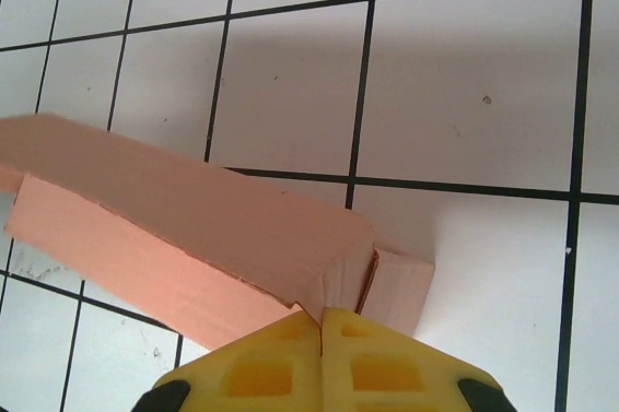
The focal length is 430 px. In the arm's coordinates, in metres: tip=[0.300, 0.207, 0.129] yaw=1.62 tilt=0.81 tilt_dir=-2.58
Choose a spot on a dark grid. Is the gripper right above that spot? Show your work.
Dark grid: at (572, 196)
Where the gripper would land: (441, 301)
Gap right in the picture ≈ 0.057 m
Gap up in the picture ≈ 0.043 m
Picture right, in the arm's axes = (cos(yaw), sin(yaw)) = (cos(1.62), sin(1.62)) = (-0.049, 0.999)
Picture up, in the arm's axes = (-sin(yaw), cos(yaw)) = (-0.999, -0.049)
Move = gap right × picture right + gap up × picture up = 0.057 × (-0.049, 0.999) + 0.043 × (-0.999, -0.049) = (-0.046, 0.055) m
Goal = tip + move = (0.300, 0.207) + (-0.046, 0.055) = (0.254, 0.262) m
Distance to move = √((-0.046)² + 0.055²) = 0.072 m
Lined up (within 0.02 m)? 0.072 ≥ 0.02, so no
